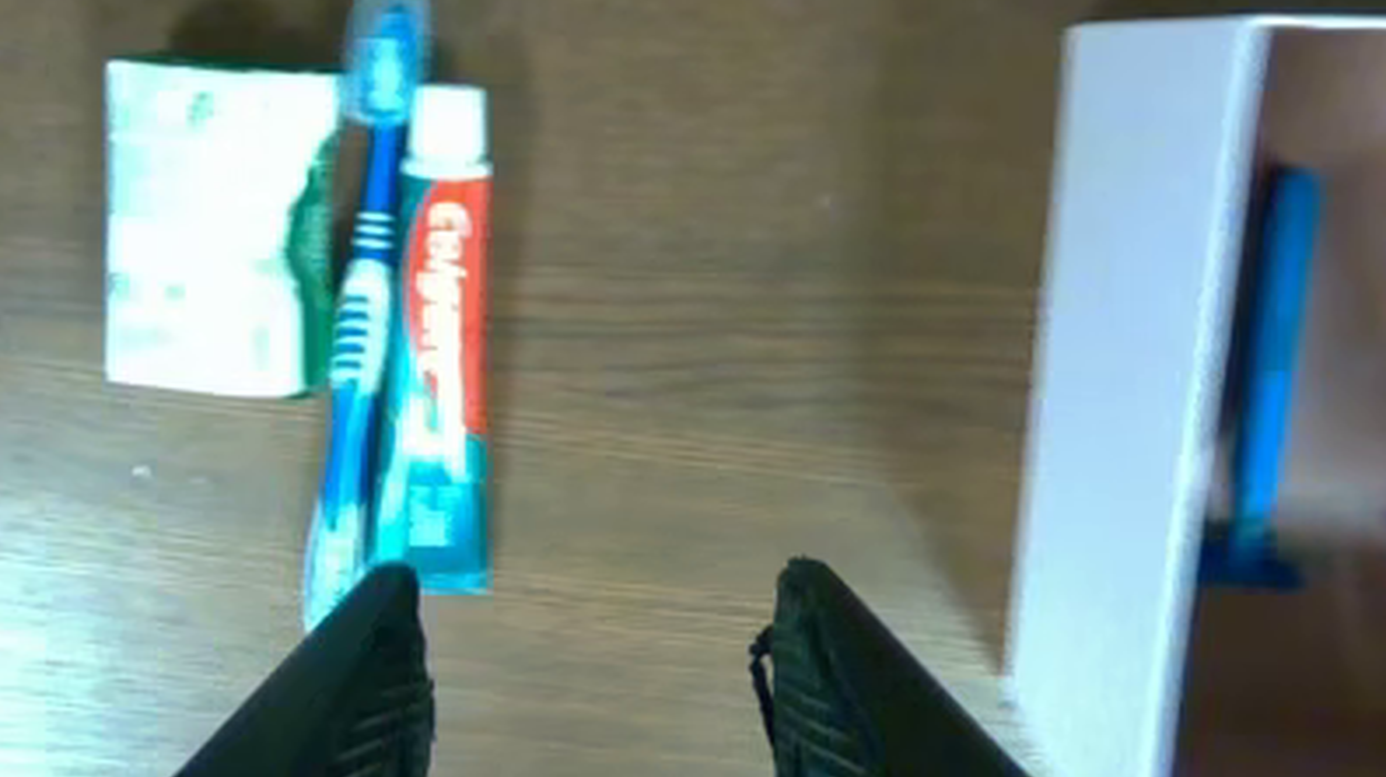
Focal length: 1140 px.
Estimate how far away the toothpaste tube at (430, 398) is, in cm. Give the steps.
Real span ≈ 13.8 cm
Edges: (430, 89), (430, 586)
Apparent span = 586 − 89 = 497 px
Depth = focal length × real span ÷ apparent span = 1140 × 13.8 ÷ 497 = 31.7 cm
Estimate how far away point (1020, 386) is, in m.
0.31
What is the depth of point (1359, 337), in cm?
30.5
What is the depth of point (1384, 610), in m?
0.32
